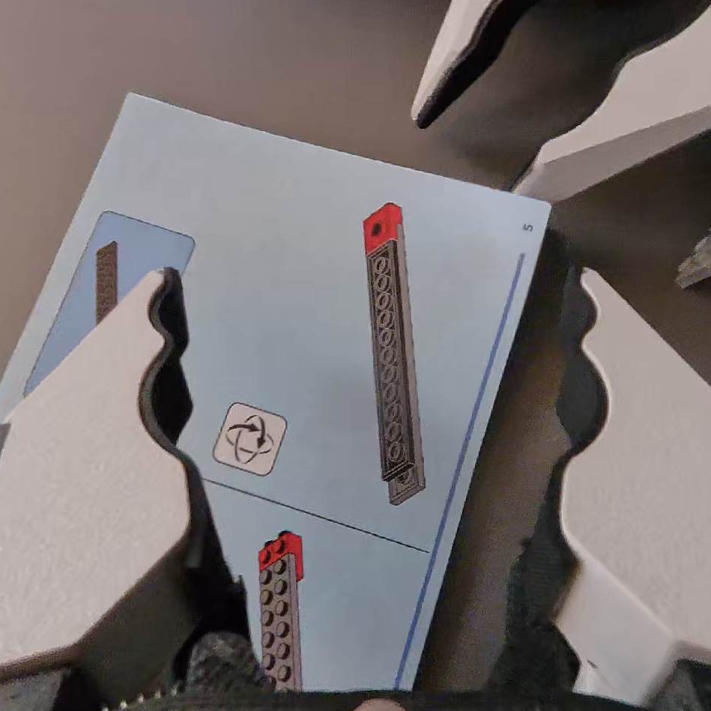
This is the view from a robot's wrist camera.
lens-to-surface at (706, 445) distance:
8 centimetres.
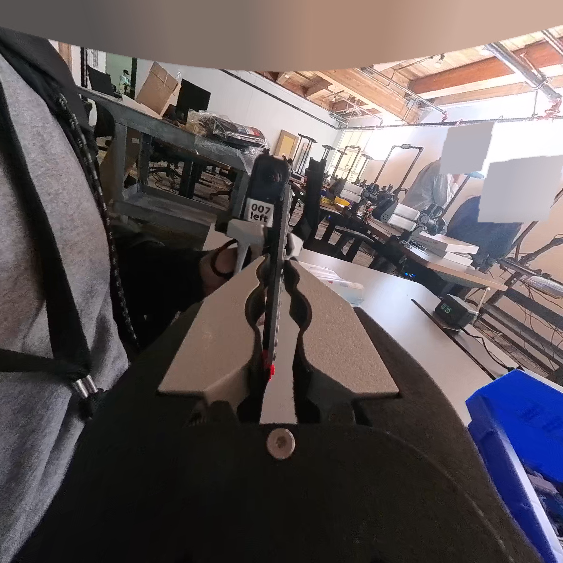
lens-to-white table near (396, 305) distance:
61 centimetres.
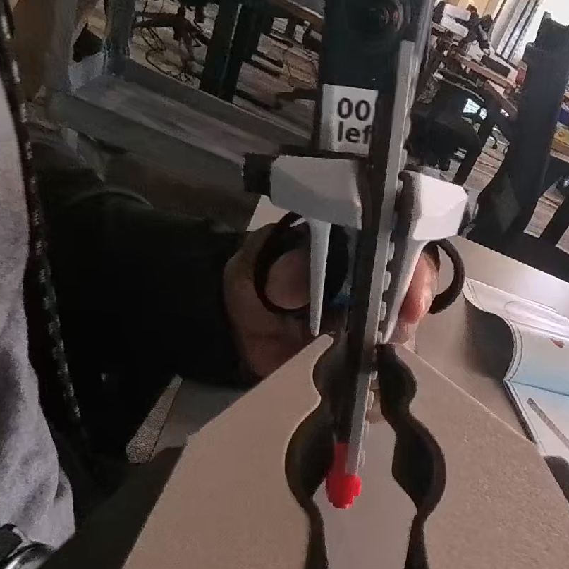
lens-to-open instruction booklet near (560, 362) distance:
42 centimetres.
